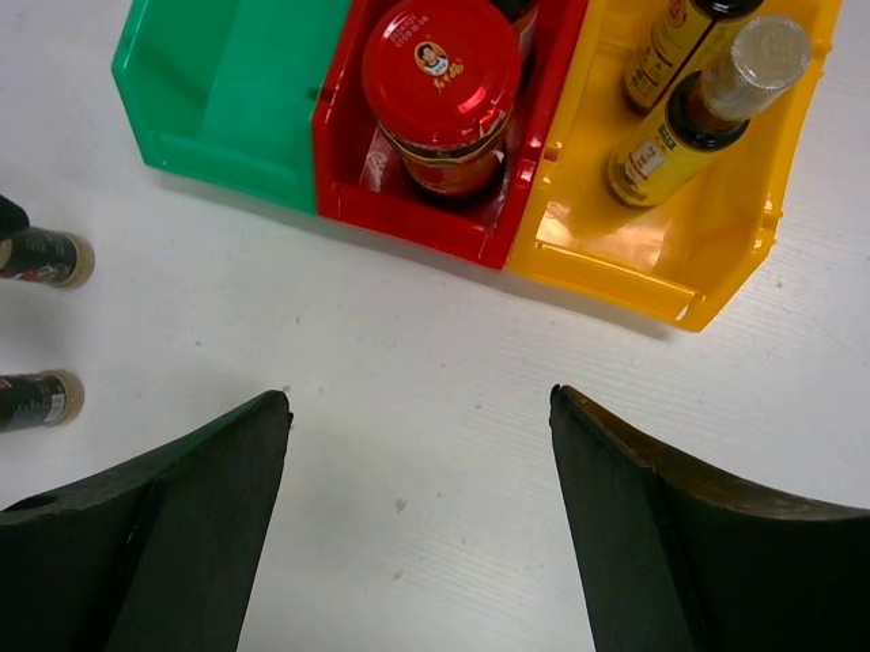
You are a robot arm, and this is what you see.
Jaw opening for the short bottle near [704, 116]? 35mm
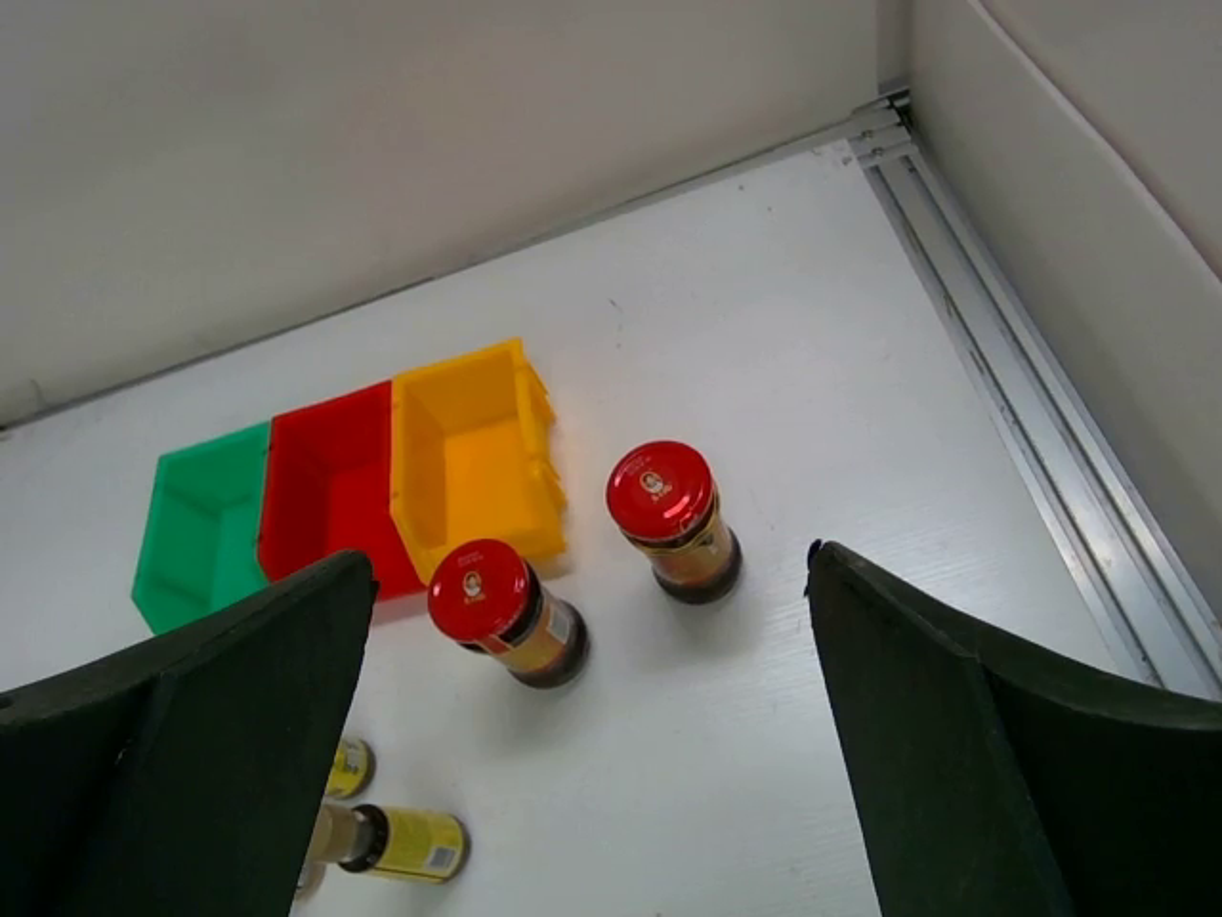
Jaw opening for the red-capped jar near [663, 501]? 55mm
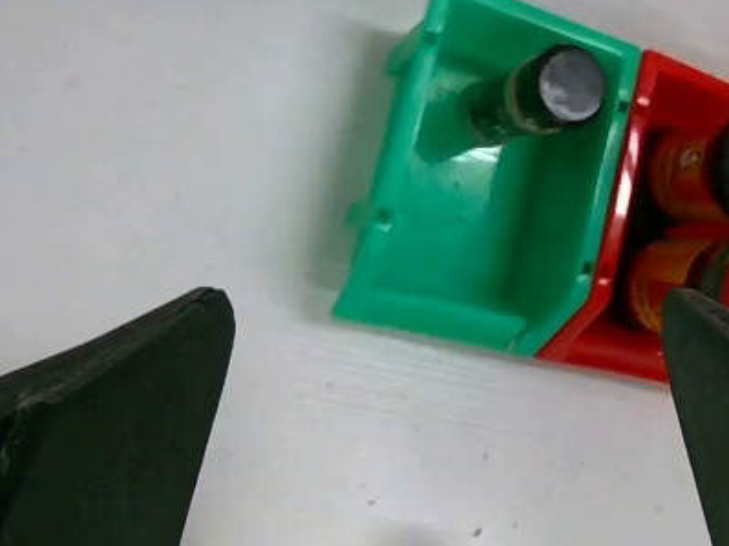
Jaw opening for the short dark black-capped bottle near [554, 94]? 35mm
